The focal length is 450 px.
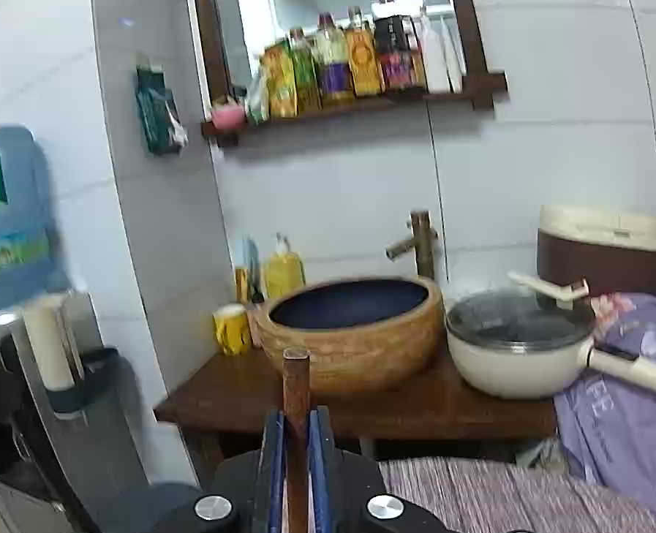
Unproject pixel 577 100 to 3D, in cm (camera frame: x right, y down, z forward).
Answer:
(60.6, -40.9, 91.7)

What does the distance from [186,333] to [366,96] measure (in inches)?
27.35

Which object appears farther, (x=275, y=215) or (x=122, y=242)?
(x=275, y=215)

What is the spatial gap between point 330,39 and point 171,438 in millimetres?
1017

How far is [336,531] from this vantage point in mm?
70

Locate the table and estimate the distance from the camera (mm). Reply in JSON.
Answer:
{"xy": [586, 532], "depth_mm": 392}

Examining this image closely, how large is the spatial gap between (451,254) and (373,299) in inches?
9.28

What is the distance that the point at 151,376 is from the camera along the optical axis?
934 mm

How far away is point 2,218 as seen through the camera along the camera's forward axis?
727mm

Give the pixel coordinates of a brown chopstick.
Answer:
[298, 532]

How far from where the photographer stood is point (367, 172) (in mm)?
1104

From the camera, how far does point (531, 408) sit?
683 millimetres

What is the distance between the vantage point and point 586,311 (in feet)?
2.335

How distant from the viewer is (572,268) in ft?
2.608

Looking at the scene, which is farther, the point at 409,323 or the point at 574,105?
the point at 574,105

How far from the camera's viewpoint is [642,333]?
0.618m

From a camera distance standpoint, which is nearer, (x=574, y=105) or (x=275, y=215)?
(x=574, y=105)

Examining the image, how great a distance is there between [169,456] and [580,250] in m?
1.038

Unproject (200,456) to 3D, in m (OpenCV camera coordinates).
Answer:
(-0.305, 0.459, 0.991)
